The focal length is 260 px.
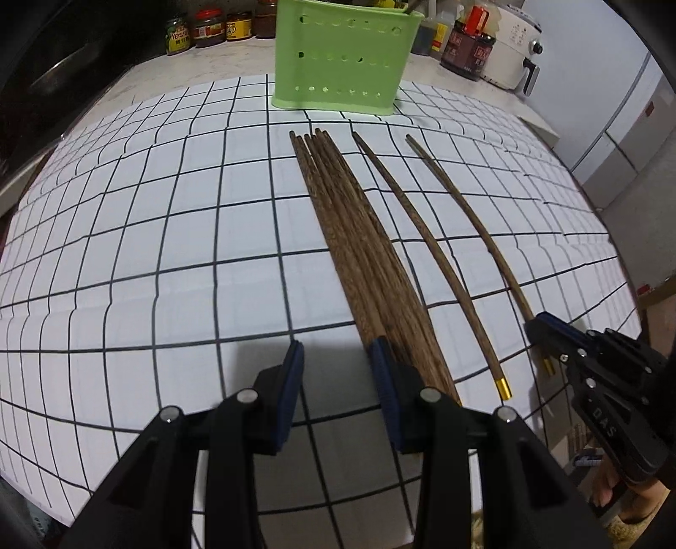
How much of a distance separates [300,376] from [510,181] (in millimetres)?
297

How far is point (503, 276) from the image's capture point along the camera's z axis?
0.173 metres

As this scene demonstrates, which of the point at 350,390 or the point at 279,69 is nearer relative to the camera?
the point at 350,390

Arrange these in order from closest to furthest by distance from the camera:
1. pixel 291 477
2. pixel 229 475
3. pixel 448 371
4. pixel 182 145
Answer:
pixel 229 475
pixel 291 477
pixel 448 371
pixel 182 145

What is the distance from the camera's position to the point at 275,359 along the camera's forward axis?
0.415 feet

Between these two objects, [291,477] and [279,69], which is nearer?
[291,477]

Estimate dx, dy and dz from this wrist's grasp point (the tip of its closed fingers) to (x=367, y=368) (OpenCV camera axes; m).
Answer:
(0.016, 0.010, 0.001)

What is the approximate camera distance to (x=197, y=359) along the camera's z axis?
11.9cm

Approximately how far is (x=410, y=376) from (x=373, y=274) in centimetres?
7.4

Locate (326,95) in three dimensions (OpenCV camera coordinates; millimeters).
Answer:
(-11, -200, 221)

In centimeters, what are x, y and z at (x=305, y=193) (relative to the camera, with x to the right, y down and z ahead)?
(-2.3, -6.5, 17.7)

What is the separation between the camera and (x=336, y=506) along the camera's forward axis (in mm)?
97

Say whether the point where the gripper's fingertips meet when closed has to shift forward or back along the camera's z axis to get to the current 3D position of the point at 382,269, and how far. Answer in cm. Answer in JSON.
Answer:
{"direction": "forward", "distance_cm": 2.3}

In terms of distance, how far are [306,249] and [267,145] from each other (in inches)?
4.49

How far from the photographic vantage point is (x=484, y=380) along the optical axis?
0.135 m

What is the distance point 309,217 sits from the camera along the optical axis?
6.60 inches

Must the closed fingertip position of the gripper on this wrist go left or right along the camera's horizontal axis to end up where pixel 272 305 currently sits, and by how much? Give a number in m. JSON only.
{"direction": "left", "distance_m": 0.035}

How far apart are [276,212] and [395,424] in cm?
14.4

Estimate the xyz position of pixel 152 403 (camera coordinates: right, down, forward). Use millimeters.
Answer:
(-100, 64, 103)

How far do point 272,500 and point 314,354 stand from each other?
0.275ft

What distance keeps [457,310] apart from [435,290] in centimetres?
1.9

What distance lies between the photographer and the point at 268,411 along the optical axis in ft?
0.240

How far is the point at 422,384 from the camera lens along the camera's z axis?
87mm

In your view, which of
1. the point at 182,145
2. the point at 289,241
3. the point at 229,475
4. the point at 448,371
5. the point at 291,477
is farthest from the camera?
the point at 182,145

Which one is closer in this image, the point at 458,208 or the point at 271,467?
the point at 271,467

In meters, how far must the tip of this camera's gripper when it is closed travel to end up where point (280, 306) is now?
0.039

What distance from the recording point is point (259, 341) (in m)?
0.129
